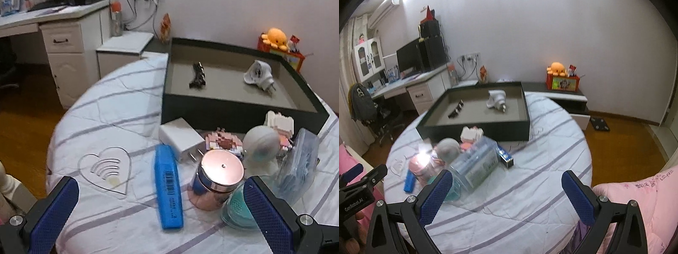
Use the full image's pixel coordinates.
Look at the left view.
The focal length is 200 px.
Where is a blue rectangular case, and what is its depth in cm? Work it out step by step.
Pixel: (167, 186)
Edge pixels: (155, 188), (179, 185)
Apparent size = √((179 - 155)² + (188 - 185)²) = 24 px
Actual size ≈ 2.5 cm
Distance = focal length × actual size / apparent size = 200 × 2.5 / 24 = 20.8 cm
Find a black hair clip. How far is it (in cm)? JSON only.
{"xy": [198, 74], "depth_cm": 37.8}
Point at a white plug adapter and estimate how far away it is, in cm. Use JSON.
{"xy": [181, 139], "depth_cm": 24.1}
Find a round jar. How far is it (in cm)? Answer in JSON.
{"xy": [219, 177], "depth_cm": 16.7}
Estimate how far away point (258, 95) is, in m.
0.355
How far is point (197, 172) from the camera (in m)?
0.184
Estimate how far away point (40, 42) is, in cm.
167.1
